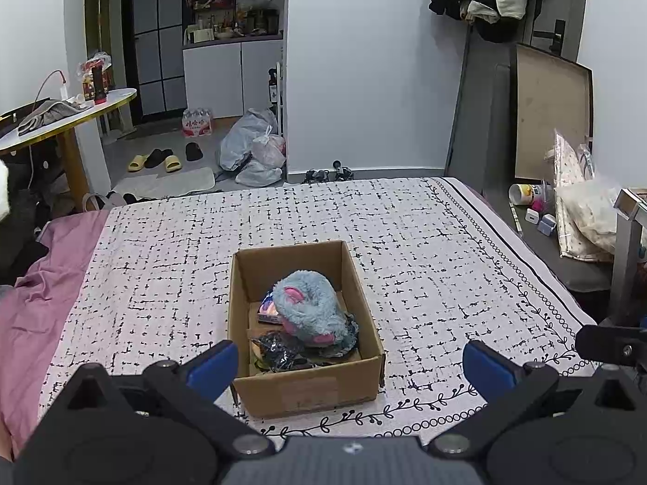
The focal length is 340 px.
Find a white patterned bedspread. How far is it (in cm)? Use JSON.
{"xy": [447, 274], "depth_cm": 60.5}
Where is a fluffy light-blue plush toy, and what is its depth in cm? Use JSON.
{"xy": [305, 299], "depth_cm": 41.8}
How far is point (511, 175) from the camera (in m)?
0.907
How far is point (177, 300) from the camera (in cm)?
51.7
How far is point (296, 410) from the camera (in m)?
0.357
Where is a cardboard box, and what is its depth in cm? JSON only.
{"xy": [352, 381], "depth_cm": 33.8}
